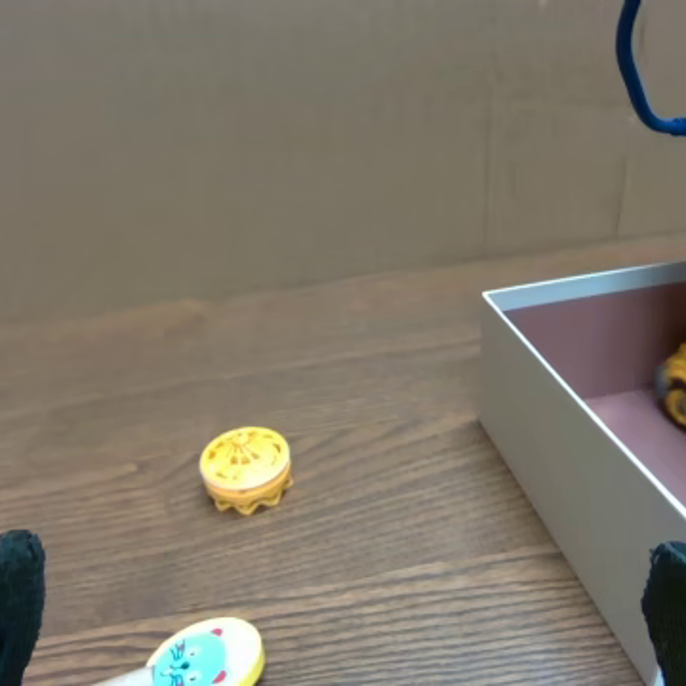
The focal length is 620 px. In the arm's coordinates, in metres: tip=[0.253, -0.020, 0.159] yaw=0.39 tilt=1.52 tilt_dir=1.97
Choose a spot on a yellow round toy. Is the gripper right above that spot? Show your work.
Yellow round toy: at (246, 458)
Spot straight below the gripper: below the image
Gap right in the image ≈ -0.068 m
Gap up in the image ≈ 0.208 m
Image right, in the arm's axes = (cos(yaw), sin(yaw)) = (cos(0.39), sin(0.39)) = (0.925, 0.380)
Image up, in the arm's axes = (-sin(yaw), cos(yaw)) = (-0.380, 0.925)
Move = gap right × image right + gap up × image up = -0.068 × (0.925, 0.380) + 0.208 × (-0.380, 0.925) = (-0.142, 0.167) m
Target = tip + move = (0.253, -0.020) + (-0.142, 0.167) = (0.111, 0.147) m
Distance to move = √((-0.142)² + 0.167²) = 0.219 m
Lined up (within 0.02 m)? 0.219 ≥ 0.02, so no
